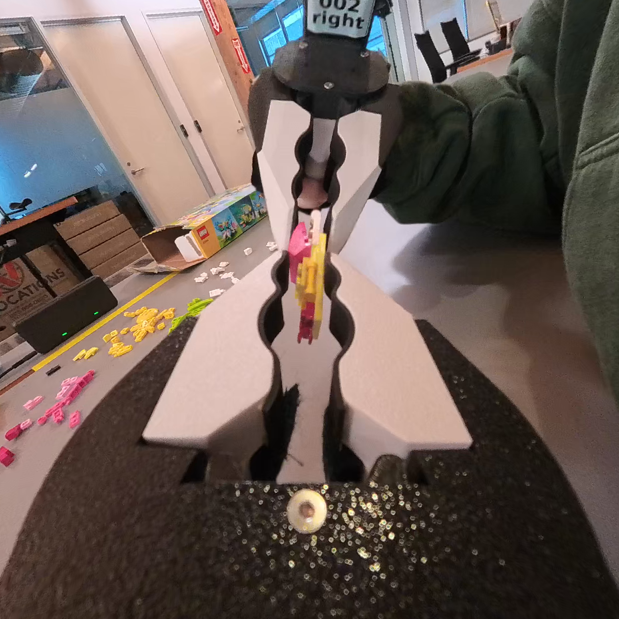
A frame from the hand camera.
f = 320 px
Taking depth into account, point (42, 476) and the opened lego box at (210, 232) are 41.9 centimetres apart.
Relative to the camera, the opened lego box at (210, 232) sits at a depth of 57.6 centimetres.
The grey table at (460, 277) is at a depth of 28.2 centimetres.
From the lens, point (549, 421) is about 16.5 centimetres away.
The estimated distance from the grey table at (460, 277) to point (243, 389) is 25.7 centimetres.
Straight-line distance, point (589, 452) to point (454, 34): 432.8 centimetres.
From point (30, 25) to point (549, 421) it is 475.4 centimetres.
